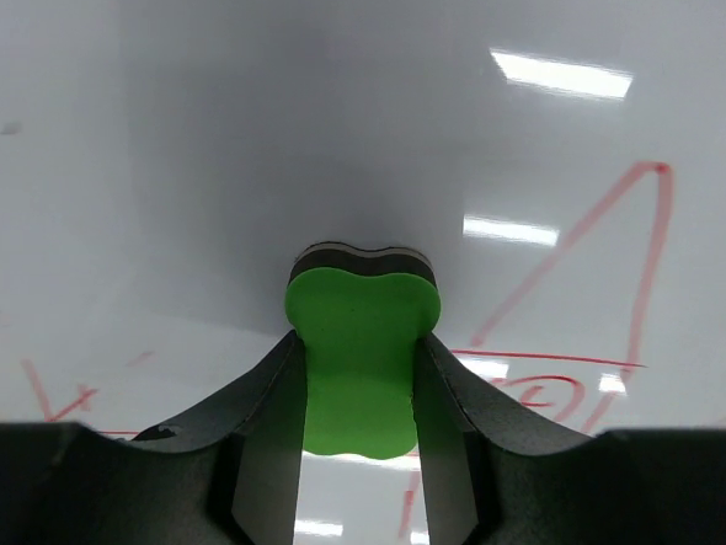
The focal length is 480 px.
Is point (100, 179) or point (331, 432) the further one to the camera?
point (331, 432)

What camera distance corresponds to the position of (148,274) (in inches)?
5.35

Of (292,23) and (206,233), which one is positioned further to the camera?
(206,233)

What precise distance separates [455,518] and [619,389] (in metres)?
0.104

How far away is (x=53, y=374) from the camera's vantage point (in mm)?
158

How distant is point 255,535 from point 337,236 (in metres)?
0.075

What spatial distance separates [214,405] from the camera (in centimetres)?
8.7

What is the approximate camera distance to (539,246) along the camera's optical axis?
0.128m

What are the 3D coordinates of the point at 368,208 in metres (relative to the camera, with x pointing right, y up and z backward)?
(0.001, 0.016, -0.123)

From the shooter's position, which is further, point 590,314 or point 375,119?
point 590,314

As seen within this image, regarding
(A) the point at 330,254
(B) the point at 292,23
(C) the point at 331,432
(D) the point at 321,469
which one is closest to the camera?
(B) the point at 292,23

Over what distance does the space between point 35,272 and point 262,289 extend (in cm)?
6.5

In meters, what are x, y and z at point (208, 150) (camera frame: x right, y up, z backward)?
(-0.037, 0.029, -0.117)

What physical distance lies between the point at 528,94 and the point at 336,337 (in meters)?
0.075

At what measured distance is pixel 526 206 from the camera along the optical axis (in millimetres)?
121

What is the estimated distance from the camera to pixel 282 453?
0.302 feet

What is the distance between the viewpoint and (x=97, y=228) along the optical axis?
129 millimetres

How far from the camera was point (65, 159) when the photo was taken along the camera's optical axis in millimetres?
119

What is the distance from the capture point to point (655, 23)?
0.330 ft

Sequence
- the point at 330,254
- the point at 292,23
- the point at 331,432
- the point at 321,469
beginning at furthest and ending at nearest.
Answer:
the point at 321,469 → the point at 331,432 → the point at 330,254 → the point at 292,23

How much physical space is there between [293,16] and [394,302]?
0.225 ft

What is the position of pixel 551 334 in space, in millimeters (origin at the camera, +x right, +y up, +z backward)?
(56, -18, -143)
